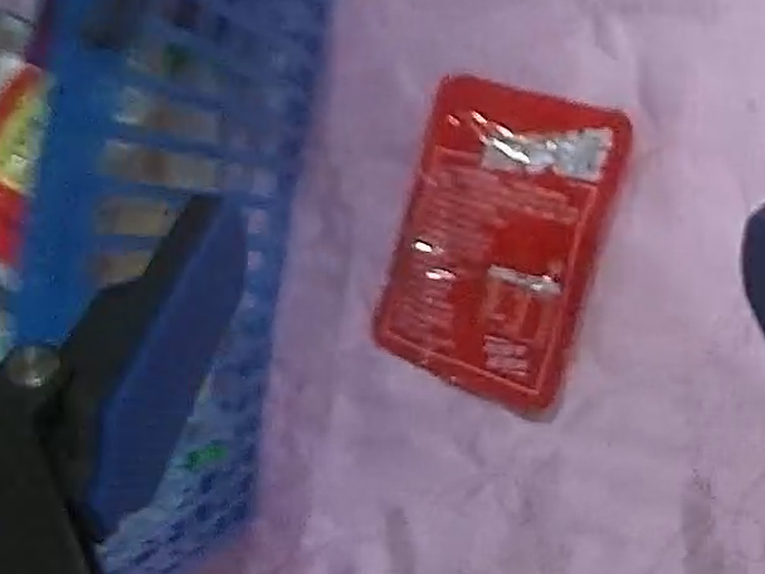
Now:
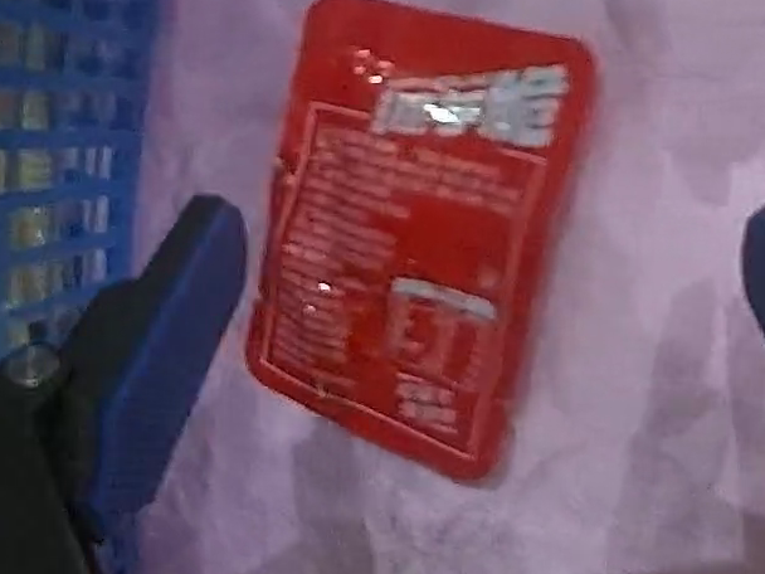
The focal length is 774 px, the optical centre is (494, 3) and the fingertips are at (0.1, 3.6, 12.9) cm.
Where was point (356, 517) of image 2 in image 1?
[446, 448]
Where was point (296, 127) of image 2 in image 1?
[426, 164]
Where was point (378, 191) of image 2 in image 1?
[484, 208]
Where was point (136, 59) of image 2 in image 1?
[300, 111]
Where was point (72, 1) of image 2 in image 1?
[250, 64]
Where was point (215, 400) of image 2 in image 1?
[343, 360]
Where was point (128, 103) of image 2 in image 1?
[290, 141]
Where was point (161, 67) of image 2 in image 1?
[319, 117]
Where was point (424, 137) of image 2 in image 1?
[517, 173]
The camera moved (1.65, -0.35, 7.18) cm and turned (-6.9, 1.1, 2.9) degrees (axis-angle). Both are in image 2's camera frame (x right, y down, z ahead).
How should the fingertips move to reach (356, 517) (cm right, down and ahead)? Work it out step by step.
Match in image 1: (446, 448)
Lens distortion: too large to triangulate
Estimated depth ≈ 13.0 cm
Right of the camera ≈ -2.8 cm
Down from the camera ≈ 10.5 cm
From the fingertips = (right, down, depth) - fingertips = (-2.8, 10.5, 13.0) - (0.1, 3.6, 12.9) = (-2.9, 6.9, 0.1) cm
Between the fingers? no
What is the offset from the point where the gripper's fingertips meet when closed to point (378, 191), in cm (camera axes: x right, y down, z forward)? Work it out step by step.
Match in image 1: (484, 208)
Lens distortion: small
With the camera's turn undone = (484, 208) rotated by (6.9, -1.1, -2.9) degrees = (477, 112)
Parallax in x = 477 - 378 = 99 px
Pixels from centre = 477 - 494 = -17 px
Depth = (focal length · move right - pixels from centre · move ahead) / parallax = (774 · 1.65 - (-17) · 7.18) / 99 = (1277.1 - (-122.06)) / 99 = 1399.16 / 99 = 14.1 cm
Right of the camera = (x - centre x) · depth / focal length = (378 - 494) · 14.1 / 774 = -2.1 cm
Down from the camera = (y - centre y) · depth / focal length = (191 - 3) · 14.1 / 774 = 3.4 cm
From the fingertips = (right, down, depth) - fingertips = (-2.1, 3.4, 14.1) - (0.1, 3.6, 12.9) = (-2.2, -0.2, 1.2) cm
Between the fingers? maybe
